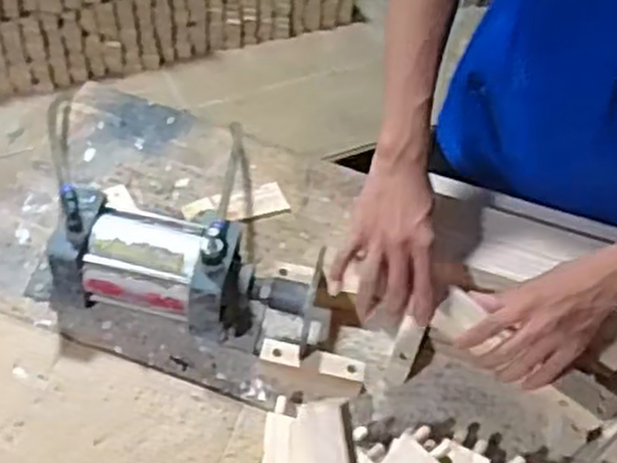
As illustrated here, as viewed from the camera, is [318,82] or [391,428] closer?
[391,428]

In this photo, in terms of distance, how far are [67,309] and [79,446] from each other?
0.547 ft

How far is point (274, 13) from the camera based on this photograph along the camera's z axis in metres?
2.17

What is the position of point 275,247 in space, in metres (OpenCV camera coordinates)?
(-0.041, 0.019, 0.937)

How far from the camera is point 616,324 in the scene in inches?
32.94

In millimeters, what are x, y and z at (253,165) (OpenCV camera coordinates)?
(-73, -84, 1015)

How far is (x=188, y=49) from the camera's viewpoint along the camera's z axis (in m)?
2.09

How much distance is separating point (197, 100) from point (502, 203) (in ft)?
4.64

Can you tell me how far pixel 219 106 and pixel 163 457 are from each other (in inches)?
61.54

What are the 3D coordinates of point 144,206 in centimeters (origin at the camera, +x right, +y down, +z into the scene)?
(-20.1, -3.0, 94.1)

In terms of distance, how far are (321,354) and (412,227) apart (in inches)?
6.53

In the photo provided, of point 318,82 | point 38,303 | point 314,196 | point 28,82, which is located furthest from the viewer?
point 318,82

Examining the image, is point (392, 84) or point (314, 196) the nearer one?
point (392, 84)

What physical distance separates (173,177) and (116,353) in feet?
0.87

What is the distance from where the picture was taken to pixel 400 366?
0.83 m

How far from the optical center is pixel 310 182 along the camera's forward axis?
40.55 inches

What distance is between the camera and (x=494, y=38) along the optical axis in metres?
0.95

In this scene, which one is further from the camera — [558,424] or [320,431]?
[558,424]

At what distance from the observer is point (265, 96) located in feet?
7.36

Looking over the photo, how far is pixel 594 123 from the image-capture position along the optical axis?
872 millimetres

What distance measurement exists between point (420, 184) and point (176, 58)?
1.45 meters

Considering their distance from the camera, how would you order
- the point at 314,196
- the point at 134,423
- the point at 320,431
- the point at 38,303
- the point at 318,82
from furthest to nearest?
the point at 318,82, the point at 314,196, the point at 38,303, the point at 134,423, the point at 320,431

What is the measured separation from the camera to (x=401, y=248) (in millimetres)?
742
